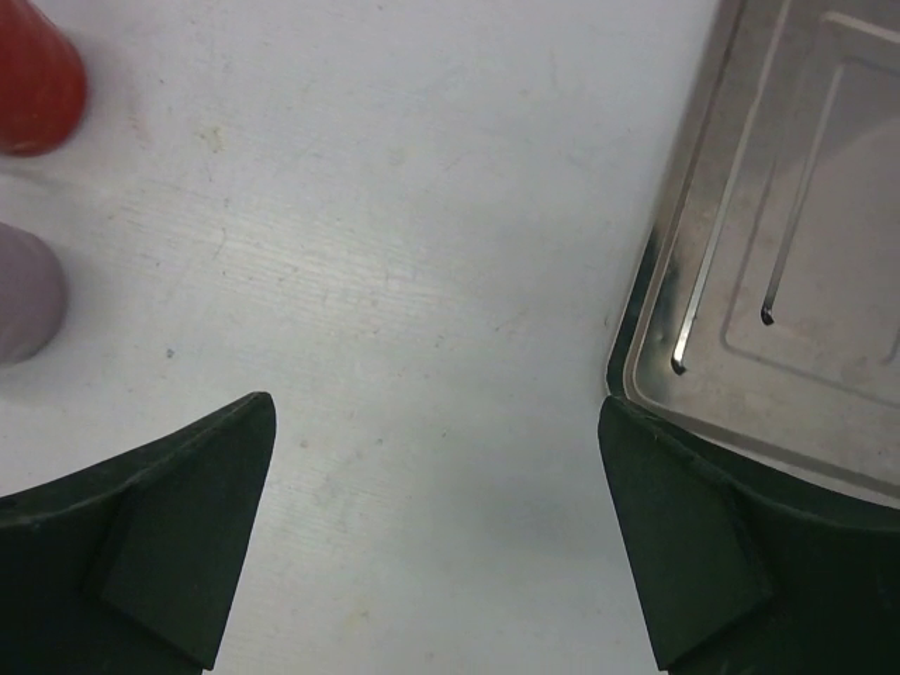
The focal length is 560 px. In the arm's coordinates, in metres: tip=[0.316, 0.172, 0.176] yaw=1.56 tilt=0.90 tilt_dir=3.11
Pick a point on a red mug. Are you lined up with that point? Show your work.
Red mug: at (42, 69)
Where the gripper would land if lowered straight down: (431, 378)
Offset right in the image ≈ -0.198 m
Offset up in the image ≈ 0.156 m
Image right, in the arm's axes = (cos(yaw), sin(yaw)) = (cos(1.56), sin(1.56)) = (0.011, 1.000)
Image up, in the arm's axes = (-sin(yaw), cos(yaw)) = (-1.000, 0.011)
Move = offset right * image right + offset up * image up = -0.198 * (0.011, 1.000) + 0.156 * (-1.000, 0.011) = (-0.158, -0.196) m
Goal = tip + move = (0.316, 0.172) + (-0.158, -0.196) = (0.158, -0.024) m
Length of the move = sqrt((-0.158)^2 + (-0.196)^2) = 0.252 m
Lined up (within 0.02 m)? 0.252 >= 0.02, so no
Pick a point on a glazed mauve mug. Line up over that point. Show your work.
Glazed mauve mug: at (33, 280)
Where the gripper would land if lowered straight down: (431, 378)
Offset right in the image ≈ -0.212 m
Offset up in the image ≈ 0.052 m
Image right, in the arm's axes = (cos(yaw), sin(yaw)) = (cos(1.56), sin(1.56)) = (0.011, 1.000)
Image up, in the arm's axes = (-sin(yaw), cos(yaw)) = (-1.000, 0.011)
Move = offset right * image right + offset up * image up = -0.212 * (0.011, 1.000) + 0.052 * (-1.000, 0.011) = (-0.054, -0.211) m
Goal = tip + move = (0.316, 0.172) + (-0.054, -0.211) = (0.262, -0.039) m
Length of the move = sqrt((-0.054)^2 + (-0.211)^2) = 0.218 m
Lined up already (within 0.02 m)? 0.218 >= 0.02, so no
